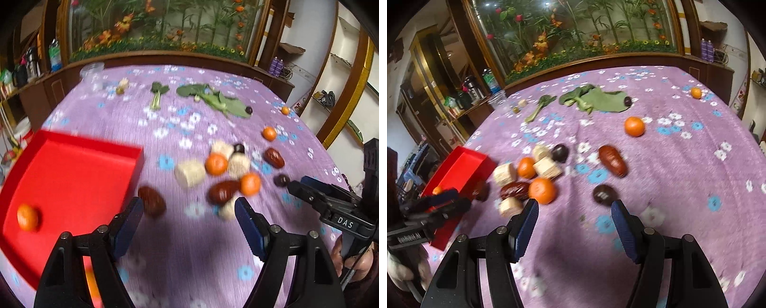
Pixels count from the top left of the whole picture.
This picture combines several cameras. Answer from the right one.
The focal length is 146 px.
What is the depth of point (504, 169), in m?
0.213
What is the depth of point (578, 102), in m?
0.345
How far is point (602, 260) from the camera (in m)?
0.119
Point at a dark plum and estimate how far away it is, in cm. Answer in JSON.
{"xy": [603, 194], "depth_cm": 15.0}
